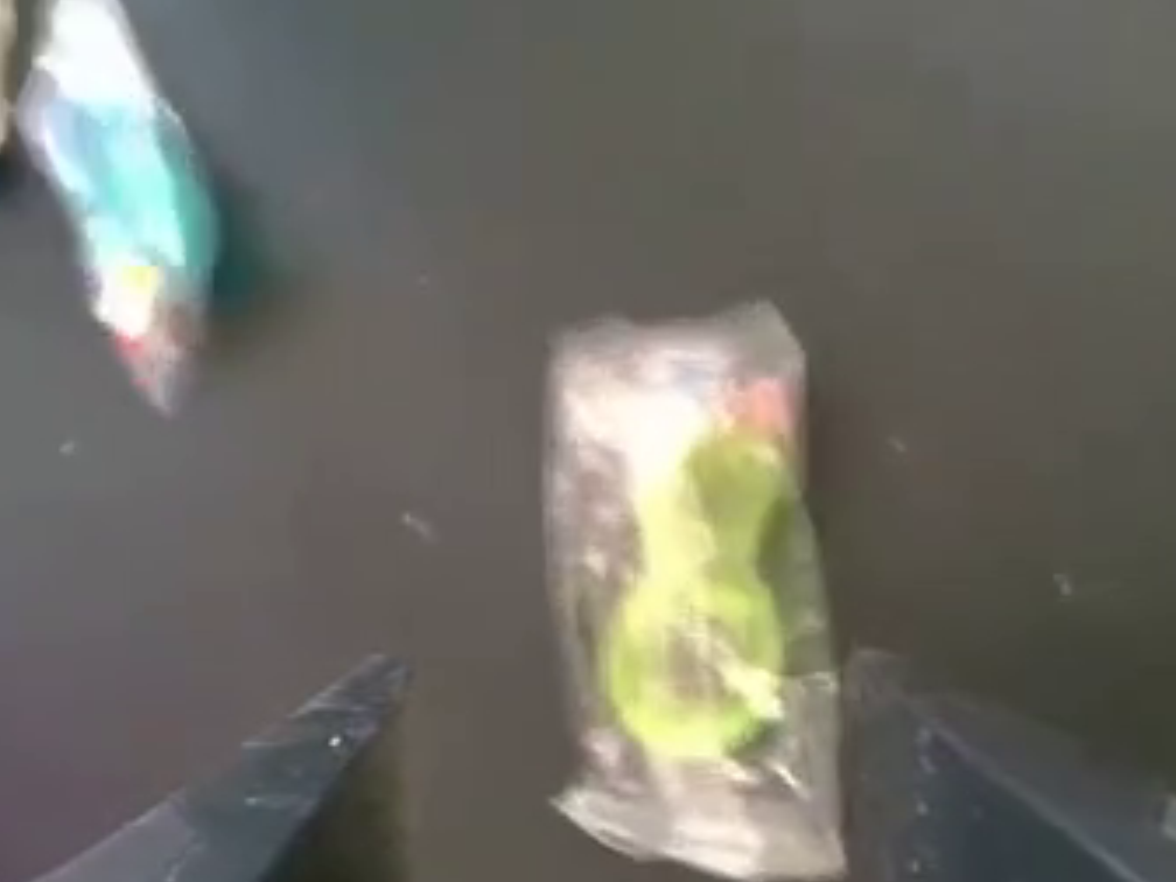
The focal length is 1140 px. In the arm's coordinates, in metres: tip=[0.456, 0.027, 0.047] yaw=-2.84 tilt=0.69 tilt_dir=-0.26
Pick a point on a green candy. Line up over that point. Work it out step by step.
Green candy: pixel (698, 589)
Spot straight below the gripper: (830, 642)
Error right in the image ≈ -0.017 m
Error up in the image ≈ 0.006 m
Image right, in the arm's axes = (cos(yaw), sin(yaw)) = (cos(-2.84), sin(-2.84)) = (-0.955, -0.297)
Image up, in the arm's axes = (-sin(yaw), cos(yaw)) = (0.297, -0.955)
Move = error right × image right + error up × image up = -0.017 × (-0.955, -0.297) + 0.006 × (0.297, -0.955) = (0.018, -0.001) m
Goal = tip + move = (0.456, 0.027) + (0.018, -0.001) = (0.474, 0.026) m
Length of the move = √(0.018² + (-0.001)²) = 0.018 m
Lined up already (within 0.02 m)? 0.018 < 0.02, so yes
